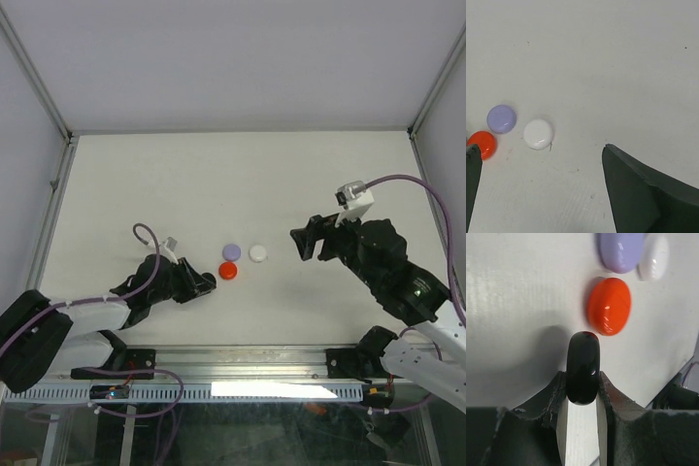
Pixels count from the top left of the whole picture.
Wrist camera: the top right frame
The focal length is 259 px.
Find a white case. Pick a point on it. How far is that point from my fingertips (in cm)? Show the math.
Where the fingertips would meet: pixel (542, 150), depth ≈ 14.9 cm
White case: pixel (537, 133), depth ≈ 40.3 cm
Forward = object depth - fingertip depth = 40.3 - 14.9 = 25.4 cm
Right of the fingertips ≈ -0.9 cm
Down from the fingertips ≈ 0.5 cm
Distance = sqrt(forward^2 + right^2 + down^2) = sqrt(25.4^2 + (-0.9)^2 + 0.5^2) = 25.4 cm
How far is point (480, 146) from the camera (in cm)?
41.5
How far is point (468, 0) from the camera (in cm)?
58.7
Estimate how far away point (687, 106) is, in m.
0.389
